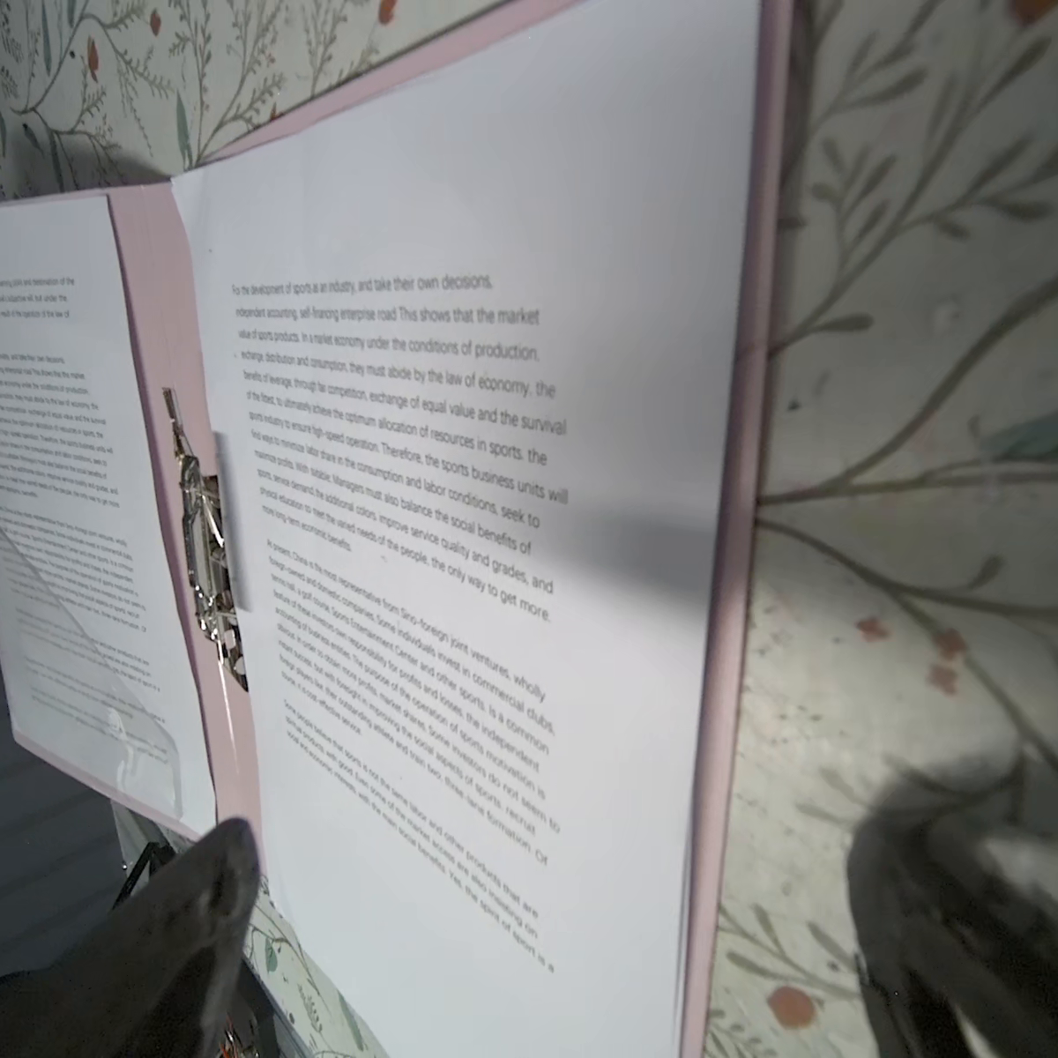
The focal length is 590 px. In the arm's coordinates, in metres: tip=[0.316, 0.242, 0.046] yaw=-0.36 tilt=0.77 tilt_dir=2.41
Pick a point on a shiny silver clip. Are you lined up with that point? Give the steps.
Shiny silver clip: pixel (200, 490)
Where the gripper would land, going straight down: (669, 752)
Error right in the image ≈ -0.218 m
Error up in the image ≈ 0.027 m
Image right, in the arm's axes = (cos(yaw), sin(yaw)) = (cos(-0.36), sin(-0.36)) = (0.936, -0.352)
Image up, in the arm's axes = (-sin(yaw), cos(yaw)) = (0.352, 0.936)
Move = error right × image right + error up × image up = -0.218 × (0.936, -0.352) + 0.027 × (0.352, 0.936) = (-0.195, 0.102) m
Target = tip + move = (0.316, 0.242) + (-0.195, 0.102) = (0.121, 0.344) m
Length of the move = √((-0.195)² + 0.102²) = 0.220 m
Lined up (within 0.02 m)? 0.220 ≥ 0.02, so no
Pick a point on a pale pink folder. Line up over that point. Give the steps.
Pale pink folder: pixel (153, 248)
Where the gripper would land, going straight down: (669, 752)
Error right in the image ≈ -0.217 m
Error up in the image ≈ 0.115 m
Image right, in the arm's axes = (cos(yaw), sin(yaw)) = (cos(-0.36), sin(-0.36)) = (0.936, -0.352)
Image up, in the arm's axes = (-sin(yaw), cos(yaw)) = (0.352, 0.936)
Move = error right × image right + error up × image up = -0.217 × (0.936, -0.352) + 0.115 × (0.352, 0.936) = (-0.163, 0.184) m
Target = tip + move = (0.316, 0.242) + (-0.163, 0.184) = (0.153, 0.426) m
Length of the move = √((-0.163)² + 0.184²) = 0.246 m
Lined up before moving (within 0.02 m)? 0.246 ≥ 0.02, so no
